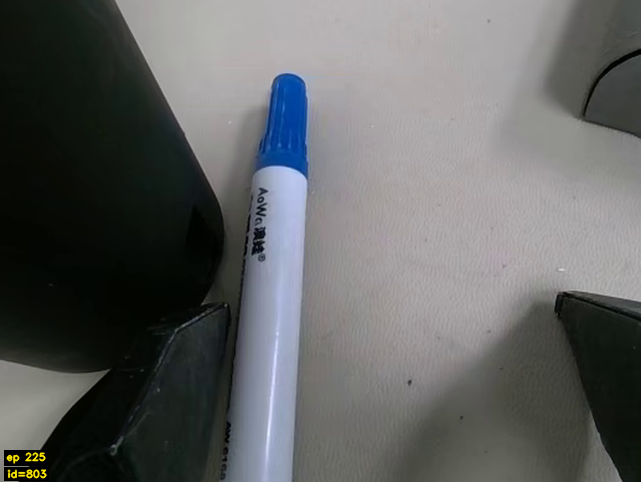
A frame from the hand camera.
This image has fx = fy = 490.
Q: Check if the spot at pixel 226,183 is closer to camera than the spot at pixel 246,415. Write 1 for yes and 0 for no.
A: 0
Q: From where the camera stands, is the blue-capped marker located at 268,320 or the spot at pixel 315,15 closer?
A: The blue-capped marker located at 268,320.
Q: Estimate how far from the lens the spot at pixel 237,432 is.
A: 8.7 cm.
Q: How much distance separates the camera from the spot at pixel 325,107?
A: 13.4 cm.
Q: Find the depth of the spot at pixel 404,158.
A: 12.4 cm.
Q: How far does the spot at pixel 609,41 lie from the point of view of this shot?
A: 10.7 cm.
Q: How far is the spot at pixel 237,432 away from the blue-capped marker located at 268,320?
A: 2.1 cm.
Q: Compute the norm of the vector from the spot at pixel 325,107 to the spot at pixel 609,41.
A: 6.9 cm.
